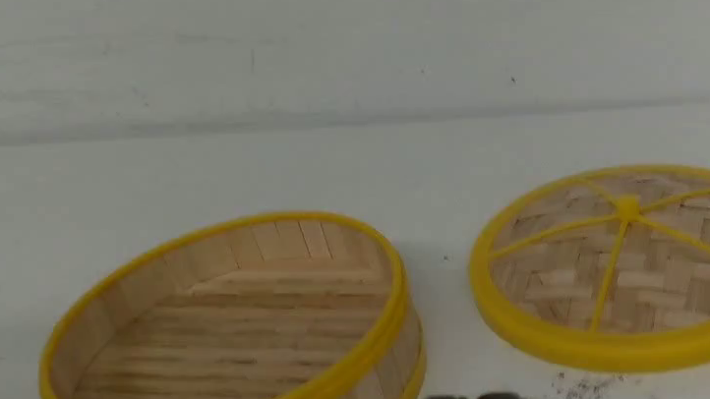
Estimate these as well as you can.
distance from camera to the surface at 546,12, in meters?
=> about 0.826 meters
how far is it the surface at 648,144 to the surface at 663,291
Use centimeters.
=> about 26.2 centimeters
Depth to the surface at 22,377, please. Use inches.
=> about 25.6 inches
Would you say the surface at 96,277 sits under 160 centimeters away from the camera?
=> yes
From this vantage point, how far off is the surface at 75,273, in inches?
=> about 30.4 inches
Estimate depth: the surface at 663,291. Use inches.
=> about 20.9 inches
